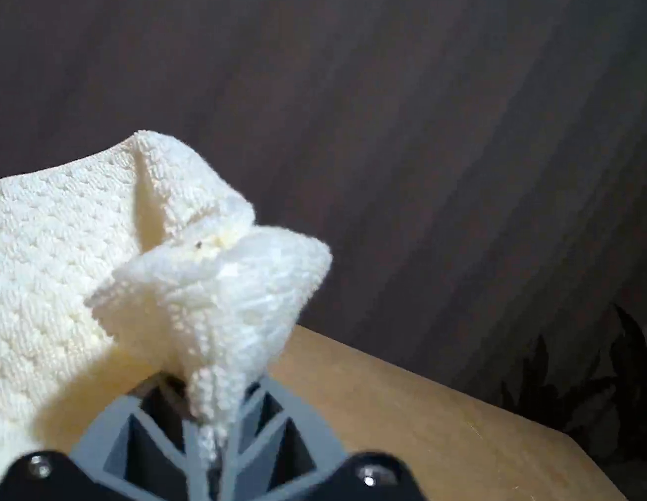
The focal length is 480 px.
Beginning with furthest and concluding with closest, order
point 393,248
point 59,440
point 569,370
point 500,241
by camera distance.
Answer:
point 569,370
point 500,241
point 393,248
point 59,440

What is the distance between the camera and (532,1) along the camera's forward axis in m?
1.042

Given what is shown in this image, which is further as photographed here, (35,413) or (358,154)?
(358,154)

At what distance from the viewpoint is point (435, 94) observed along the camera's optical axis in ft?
3.443

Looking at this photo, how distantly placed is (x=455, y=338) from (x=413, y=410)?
0.905 m

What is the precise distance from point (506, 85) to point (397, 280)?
1.663 feet

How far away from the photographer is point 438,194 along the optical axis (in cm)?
115.6

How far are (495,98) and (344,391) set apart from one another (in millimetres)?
883

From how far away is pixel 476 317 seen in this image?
1359 mm

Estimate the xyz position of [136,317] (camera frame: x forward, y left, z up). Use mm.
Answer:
(117, 46, -17)

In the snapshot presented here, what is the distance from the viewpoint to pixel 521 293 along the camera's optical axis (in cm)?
137.9

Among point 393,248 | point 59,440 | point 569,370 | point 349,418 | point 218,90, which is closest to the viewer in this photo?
point 59,440

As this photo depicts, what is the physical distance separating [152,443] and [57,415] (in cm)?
6.1

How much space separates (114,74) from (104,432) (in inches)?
34.78

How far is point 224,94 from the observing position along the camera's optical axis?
90.4cm

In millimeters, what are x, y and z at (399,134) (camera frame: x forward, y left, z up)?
(1060, -168, 247)

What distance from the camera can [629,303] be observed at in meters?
1.440

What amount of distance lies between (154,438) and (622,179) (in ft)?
5.039

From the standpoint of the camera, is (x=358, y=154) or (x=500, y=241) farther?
(x=500, y=241)

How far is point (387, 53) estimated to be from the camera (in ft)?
3.211

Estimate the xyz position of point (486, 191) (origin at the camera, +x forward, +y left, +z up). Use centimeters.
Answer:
(119.9, -39.0, 14.0)

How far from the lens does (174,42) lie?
83.5 cm

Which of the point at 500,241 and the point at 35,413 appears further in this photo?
the point at 500,241
